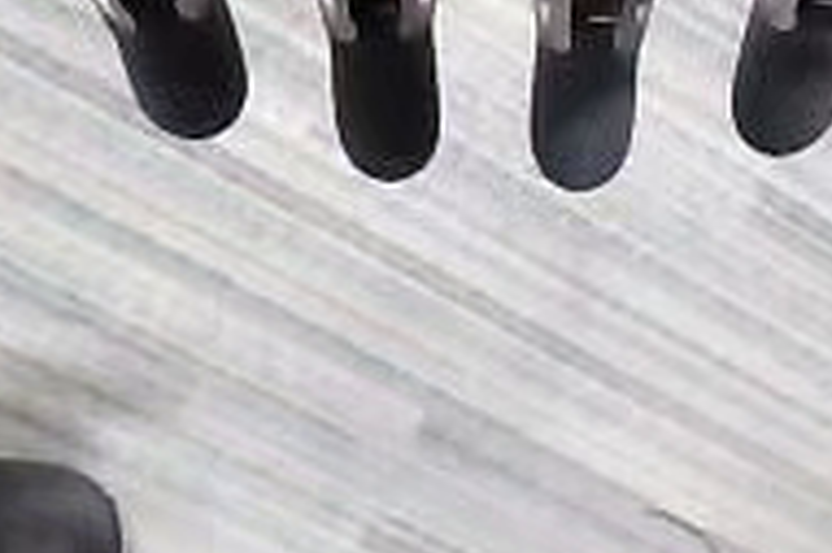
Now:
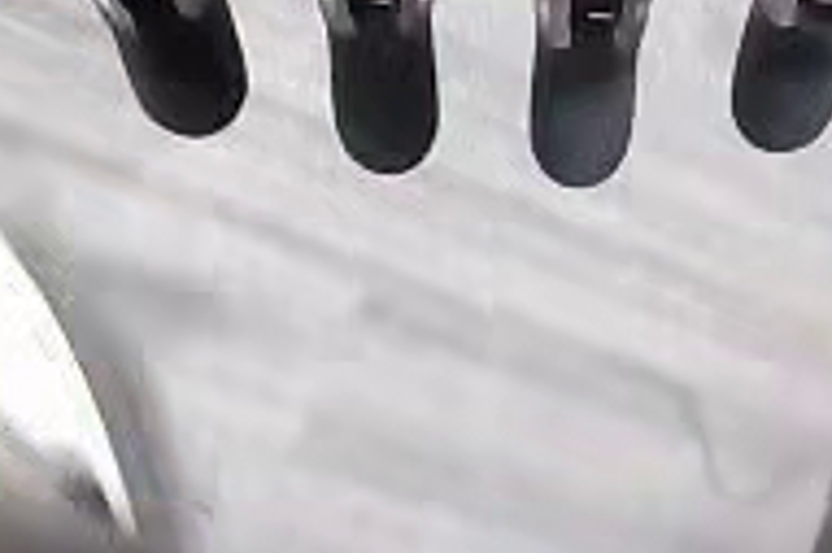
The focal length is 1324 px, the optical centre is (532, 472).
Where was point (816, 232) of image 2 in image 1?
out of view
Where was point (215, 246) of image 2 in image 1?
[293, 362]
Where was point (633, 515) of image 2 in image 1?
out of view
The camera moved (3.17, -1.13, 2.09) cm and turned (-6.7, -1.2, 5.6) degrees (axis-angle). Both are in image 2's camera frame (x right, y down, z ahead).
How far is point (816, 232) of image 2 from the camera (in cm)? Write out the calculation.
In image 1: out of view, so can't triangulate
Depth ≈ 63.3 cm
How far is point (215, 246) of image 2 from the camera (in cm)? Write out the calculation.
In image 1: (293, 362)
Lens distortion: small
With the camera's turn undone = (293, 362) rotated by (6.7, 1.2, -5.6) degrees = (301, 228)
Shift in x = 301 − 215 = 86 px
Pixels from centre = 301 − 532 = -231 px
Depth = (focal length × move right − pixels from centre × move ahead) ÷ shift = (1324 × 3.17 − (-231) × 2.09) ÷ 86 = (4197.08 − (-482.79)) ÷ 86 = 4679.87 ÷ 86 = 54.4 cm
